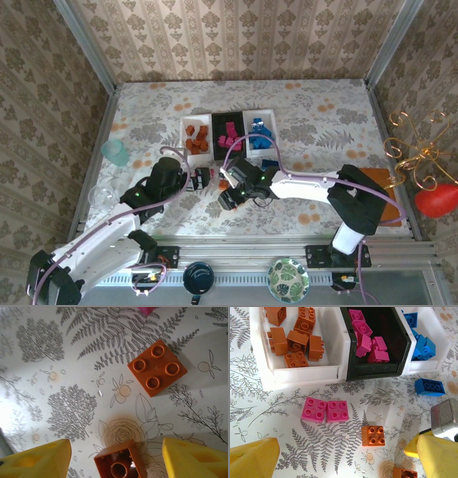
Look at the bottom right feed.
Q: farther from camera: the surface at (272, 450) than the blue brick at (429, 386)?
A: No
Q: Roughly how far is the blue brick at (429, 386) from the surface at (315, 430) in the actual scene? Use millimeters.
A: I get 258 millimeters.
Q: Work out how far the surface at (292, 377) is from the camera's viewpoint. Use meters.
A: Maybe 0.189 meters.
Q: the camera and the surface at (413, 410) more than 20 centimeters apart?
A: Yes
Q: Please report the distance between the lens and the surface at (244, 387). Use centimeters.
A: Close to 20.1 centimeters.
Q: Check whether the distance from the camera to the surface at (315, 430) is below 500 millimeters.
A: Yes
